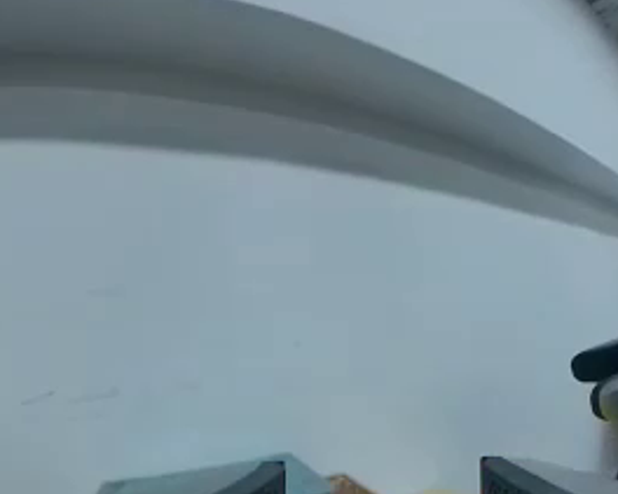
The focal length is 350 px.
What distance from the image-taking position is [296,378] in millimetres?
508

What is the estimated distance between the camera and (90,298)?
437mm

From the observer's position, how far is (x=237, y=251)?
52.9 centimetres

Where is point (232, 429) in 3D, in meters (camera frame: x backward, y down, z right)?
(-0.454, 0.247, -0.113)

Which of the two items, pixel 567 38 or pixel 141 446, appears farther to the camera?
pixel 567 38

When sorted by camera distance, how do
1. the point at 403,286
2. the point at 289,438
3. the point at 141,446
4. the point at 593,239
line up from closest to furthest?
the point at 141,446 < the point at 289,438 < the point at 403,286 < the point at 593,239

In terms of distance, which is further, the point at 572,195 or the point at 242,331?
the point at 572,195

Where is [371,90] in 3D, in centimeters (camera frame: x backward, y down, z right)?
(-63.7, -29.7, 10.7)

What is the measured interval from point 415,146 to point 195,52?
462mm

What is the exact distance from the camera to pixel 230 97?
23.18 inches

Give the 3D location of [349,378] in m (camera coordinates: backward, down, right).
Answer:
(-0.539, 0.210, 0.061)

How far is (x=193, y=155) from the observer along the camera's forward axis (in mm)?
539

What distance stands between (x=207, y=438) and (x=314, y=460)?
0.16 m

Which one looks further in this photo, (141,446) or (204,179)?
(204,179)

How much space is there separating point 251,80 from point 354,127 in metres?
0.21

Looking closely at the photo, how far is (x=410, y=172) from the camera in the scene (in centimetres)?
70.8

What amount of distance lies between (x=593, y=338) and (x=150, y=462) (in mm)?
1214

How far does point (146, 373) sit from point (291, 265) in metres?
0.26

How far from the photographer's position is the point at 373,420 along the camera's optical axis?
0.53 meters

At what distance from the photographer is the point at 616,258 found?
108.8 cm

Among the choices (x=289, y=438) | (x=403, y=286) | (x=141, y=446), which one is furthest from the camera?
(x=403, y=286)

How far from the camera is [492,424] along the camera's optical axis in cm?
62.3

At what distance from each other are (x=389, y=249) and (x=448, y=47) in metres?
0.42
